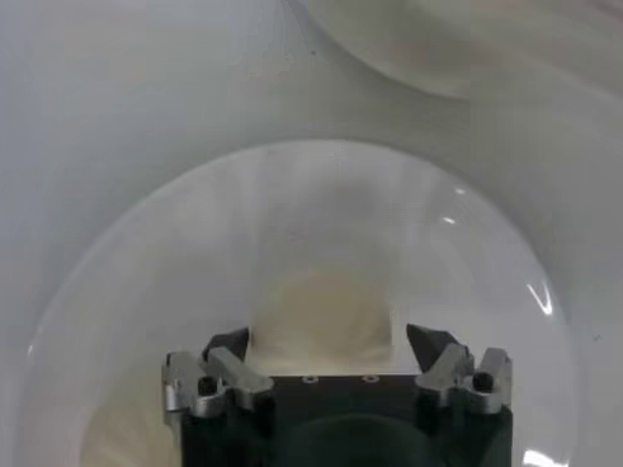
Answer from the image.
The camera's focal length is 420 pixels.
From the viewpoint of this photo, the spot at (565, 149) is 11.0 in away.
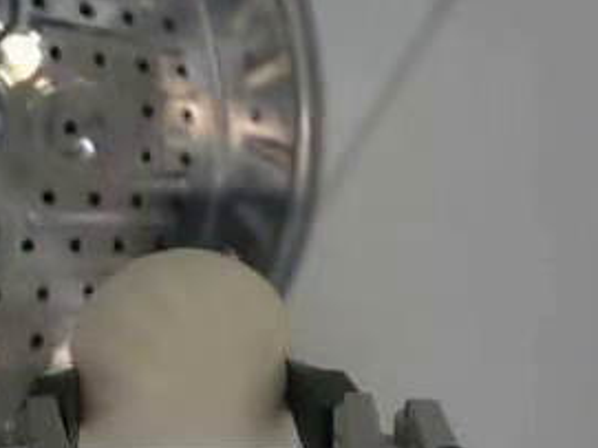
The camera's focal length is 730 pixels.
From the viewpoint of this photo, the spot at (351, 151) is 26.6 in away.
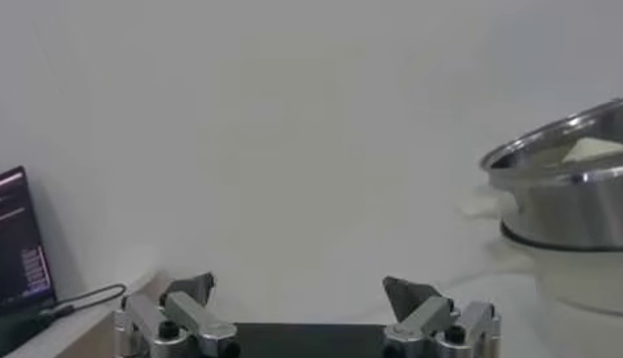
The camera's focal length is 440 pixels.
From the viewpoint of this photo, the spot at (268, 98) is 29.0 in away.
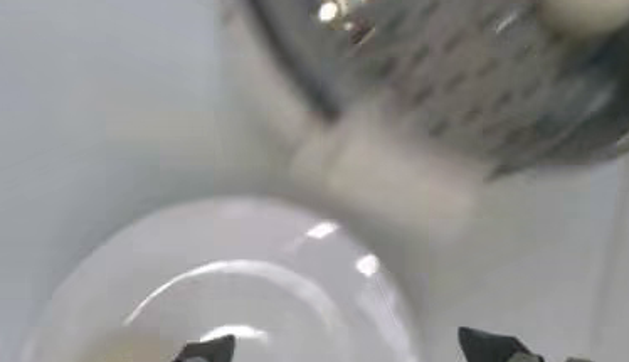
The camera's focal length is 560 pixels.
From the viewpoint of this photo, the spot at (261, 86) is 16.4 in away.
